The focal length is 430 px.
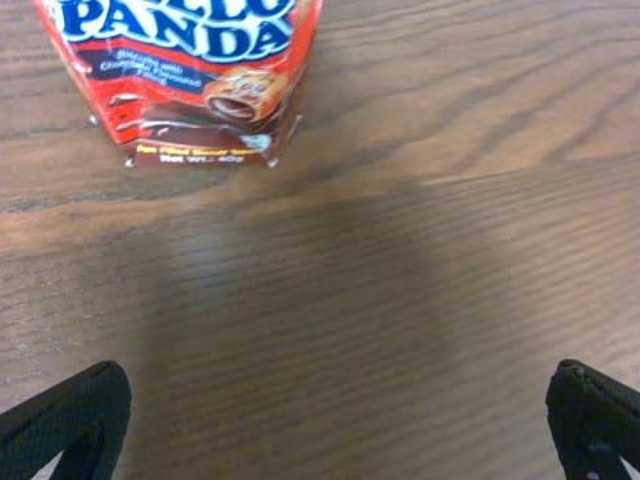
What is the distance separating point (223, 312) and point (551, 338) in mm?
126

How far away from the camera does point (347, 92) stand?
193 millimetres

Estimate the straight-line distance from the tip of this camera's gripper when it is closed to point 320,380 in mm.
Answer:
55

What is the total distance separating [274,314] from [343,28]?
14.1 cm

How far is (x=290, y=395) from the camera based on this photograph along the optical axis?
145 mm

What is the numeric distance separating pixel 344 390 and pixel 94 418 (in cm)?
8.4

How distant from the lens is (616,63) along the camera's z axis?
0.753ft

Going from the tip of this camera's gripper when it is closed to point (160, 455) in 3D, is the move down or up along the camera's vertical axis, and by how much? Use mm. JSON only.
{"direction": "down", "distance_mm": 32}

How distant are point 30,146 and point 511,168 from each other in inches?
7.72

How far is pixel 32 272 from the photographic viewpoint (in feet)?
0.48

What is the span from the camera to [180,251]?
6.17 inches

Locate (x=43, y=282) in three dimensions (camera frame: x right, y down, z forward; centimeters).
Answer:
(-9.2, 1.4, 14.6)

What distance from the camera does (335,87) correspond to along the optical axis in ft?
0.63

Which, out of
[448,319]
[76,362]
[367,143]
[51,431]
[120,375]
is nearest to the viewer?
[51,431]

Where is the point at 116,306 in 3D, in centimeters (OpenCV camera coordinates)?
(-6.8, 2.2, 14.7)

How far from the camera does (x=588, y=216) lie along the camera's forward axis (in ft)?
0.62

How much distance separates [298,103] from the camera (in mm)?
172

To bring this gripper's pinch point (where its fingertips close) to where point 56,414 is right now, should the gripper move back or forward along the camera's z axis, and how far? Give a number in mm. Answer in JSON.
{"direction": "back", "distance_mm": 20}

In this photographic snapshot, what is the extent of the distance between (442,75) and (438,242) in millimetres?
87

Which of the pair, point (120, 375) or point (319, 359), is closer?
point (120, 375)

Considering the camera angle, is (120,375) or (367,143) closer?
(120,375)

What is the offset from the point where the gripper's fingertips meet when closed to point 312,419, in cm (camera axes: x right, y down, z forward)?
(-0.6, 2.5, 4.9)

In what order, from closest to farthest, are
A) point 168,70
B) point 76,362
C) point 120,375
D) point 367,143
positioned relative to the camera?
point 120,375 < point 168,70 < point 76,362 < point 367,143

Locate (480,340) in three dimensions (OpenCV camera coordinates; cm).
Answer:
(6.1, 3.8, 16.2)

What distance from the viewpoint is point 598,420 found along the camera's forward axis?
7.6cm

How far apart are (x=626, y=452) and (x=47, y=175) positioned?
7.22 inches

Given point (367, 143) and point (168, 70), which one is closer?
point (168, 70)
